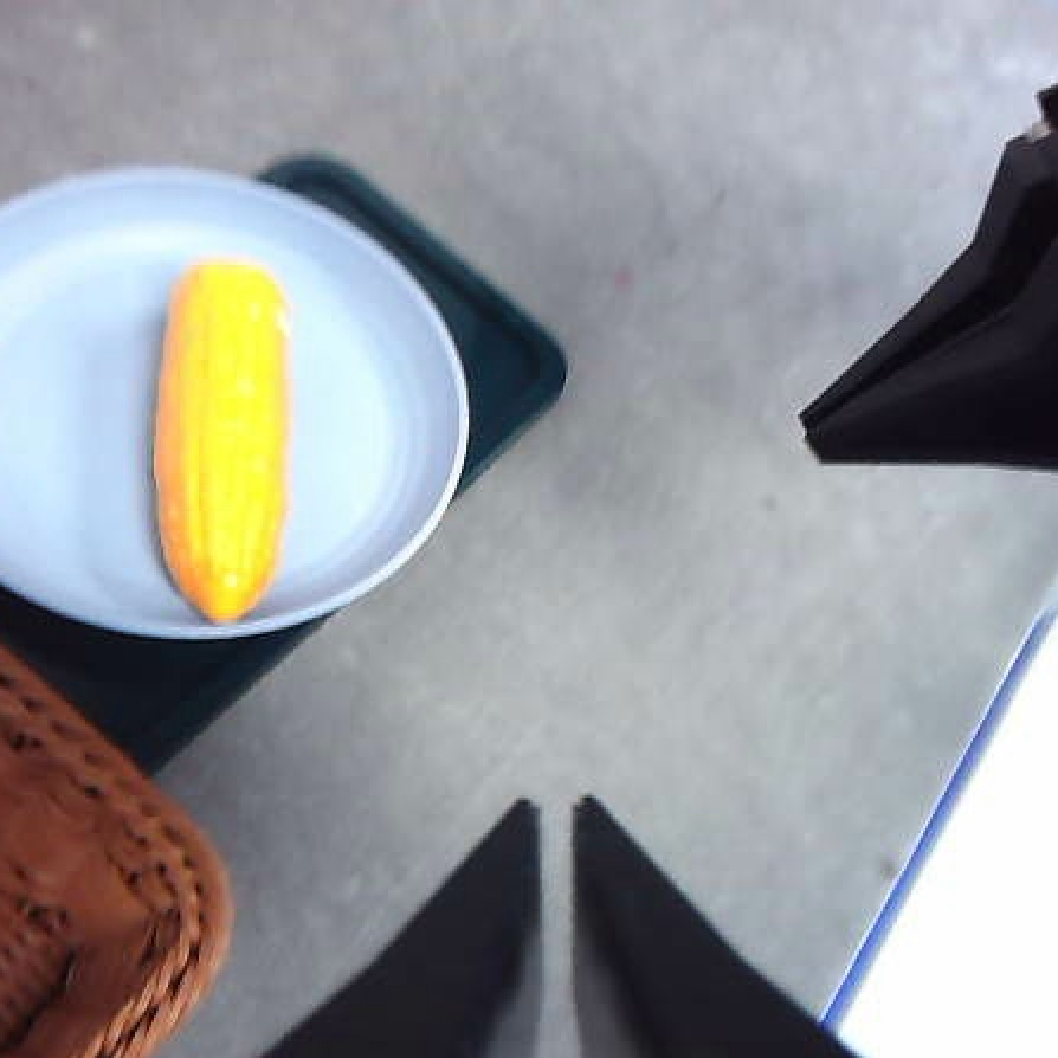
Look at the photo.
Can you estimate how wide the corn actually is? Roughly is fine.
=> 2 inches.
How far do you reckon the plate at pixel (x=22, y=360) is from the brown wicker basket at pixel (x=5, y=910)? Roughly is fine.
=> 8 inches.
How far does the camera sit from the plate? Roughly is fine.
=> 16 inches.
